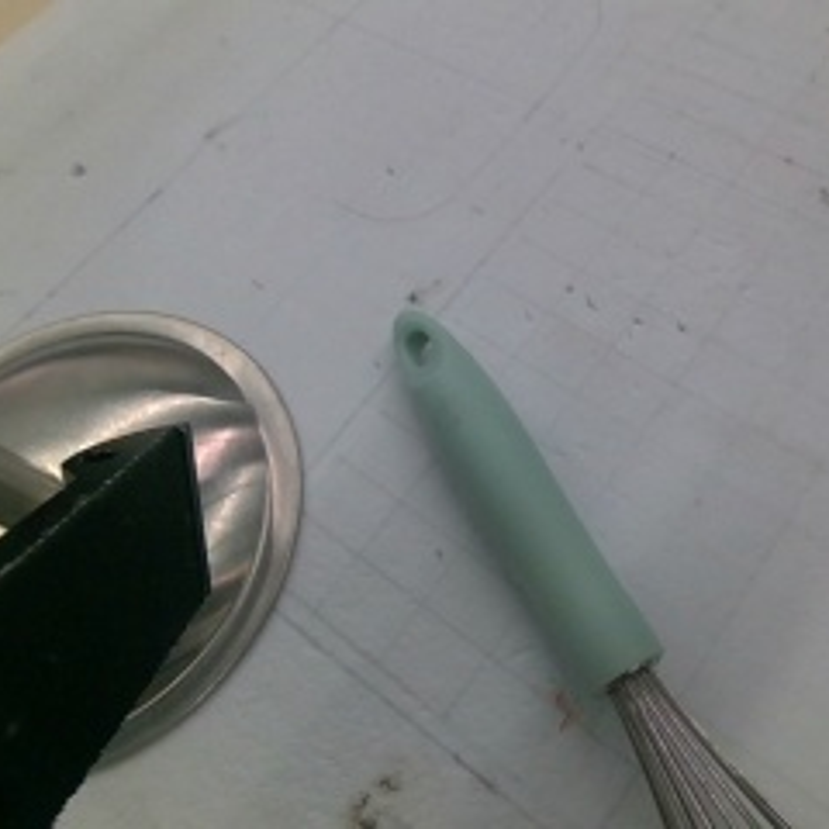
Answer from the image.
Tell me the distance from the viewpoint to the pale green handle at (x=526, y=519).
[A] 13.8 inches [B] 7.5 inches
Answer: [B]
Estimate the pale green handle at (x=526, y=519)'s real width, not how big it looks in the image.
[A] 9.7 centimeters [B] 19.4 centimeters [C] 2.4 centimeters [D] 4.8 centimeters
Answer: [C]
